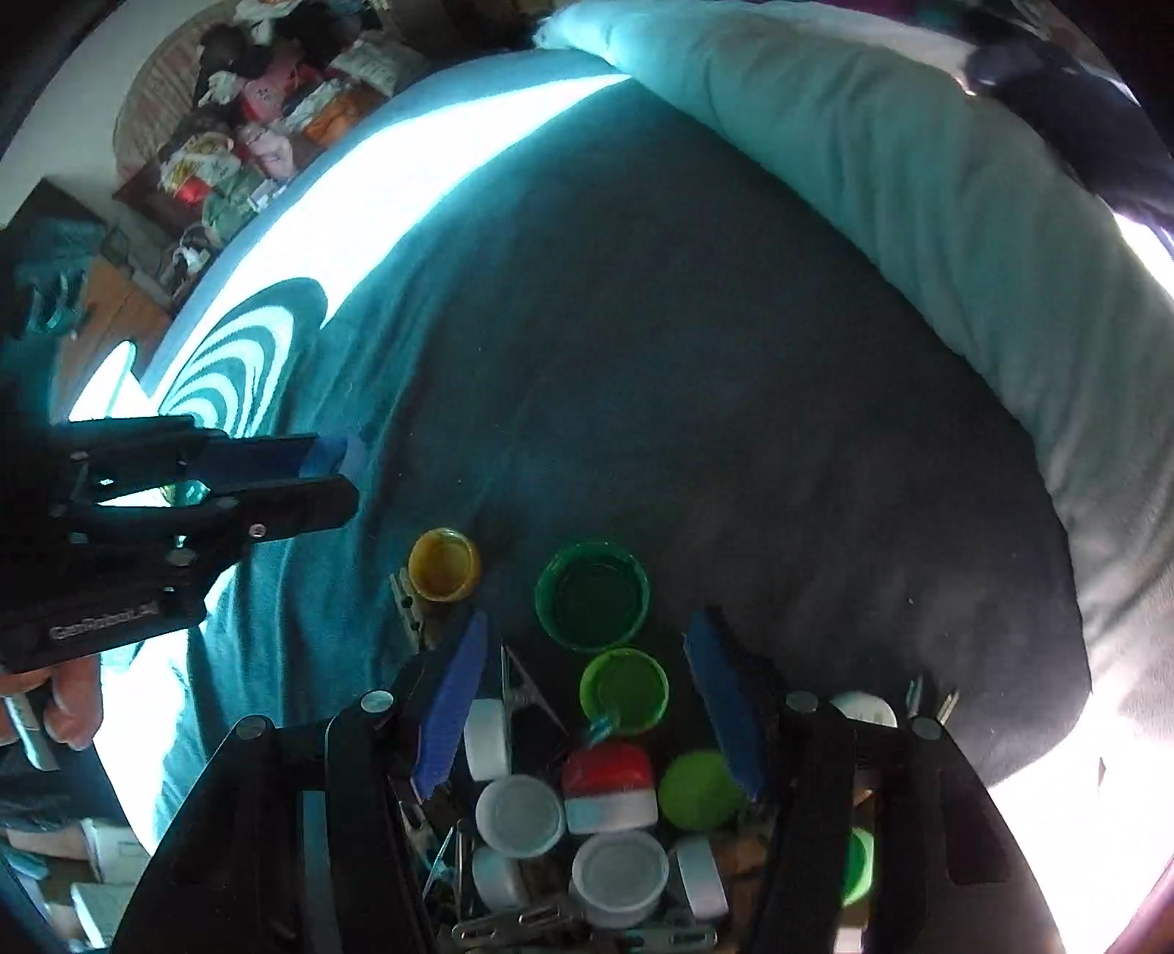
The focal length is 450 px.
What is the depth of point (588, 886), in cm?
9.8
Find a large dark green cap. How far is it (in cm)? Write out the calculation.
Location: (591, 593)
Edge pixels: (534, 596), (651, 596)
Size in the image = 651 - 534 = 117 px
Physical size: about 4.1 cm
Distance = focal length * physical size / size in the image = 450 * 4.1 / 117 = 15.8 cm
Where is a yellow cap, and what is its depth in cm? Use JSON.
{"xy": [442, 562], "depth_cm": 17.3}
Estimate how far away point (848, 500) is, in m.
0.147
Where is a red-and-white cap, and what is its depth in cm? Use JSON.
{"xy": [610, 784], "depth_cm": 11.5}
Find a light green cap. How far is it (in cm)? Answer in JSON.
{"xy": [626, 687], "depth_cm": 13.6}
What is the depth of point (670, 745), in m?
0.131
